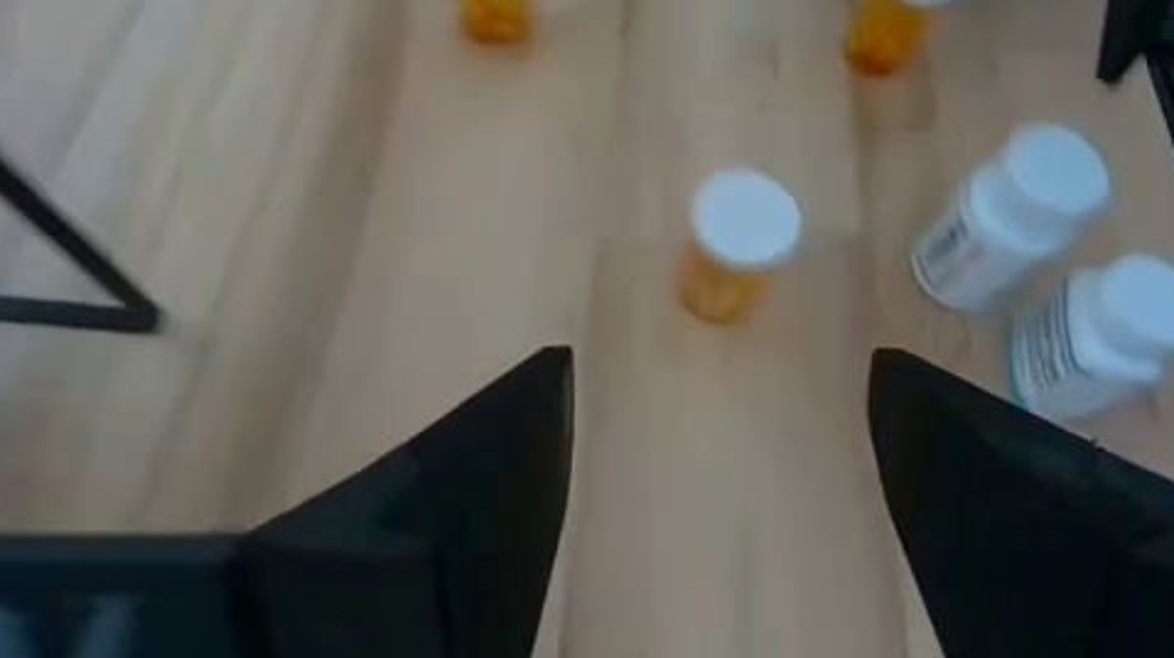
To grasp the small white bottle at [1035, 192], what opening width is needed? 49 mm
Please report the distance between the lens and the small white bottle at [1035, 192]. 321 mm
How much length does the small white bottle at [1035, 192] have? 102 mm
